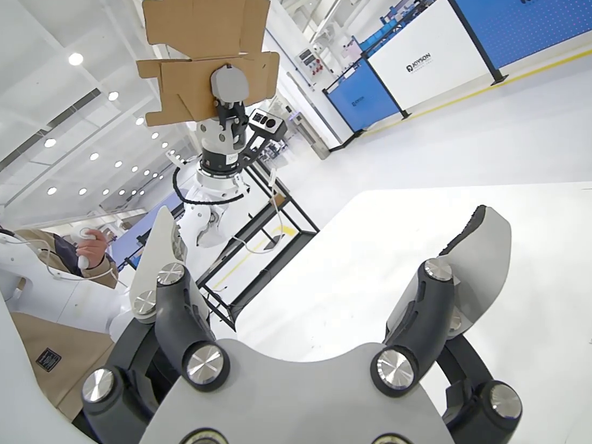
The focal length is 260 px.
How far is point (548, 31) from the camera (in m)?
1.897
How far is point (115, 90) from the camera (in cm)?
409.1
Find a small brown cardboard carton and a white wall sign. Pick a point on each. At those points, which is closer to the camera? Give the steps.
Small brown cardboard carton: pixel (214, 23), depth ~ 29.6 cm
White wall sign: pixel (432, 57), depth ~ 267.9 cm
Comparison: 29.6 < 267.9
Closer to the camera: small brown cardboard carton
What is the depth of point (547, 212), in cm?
35.9
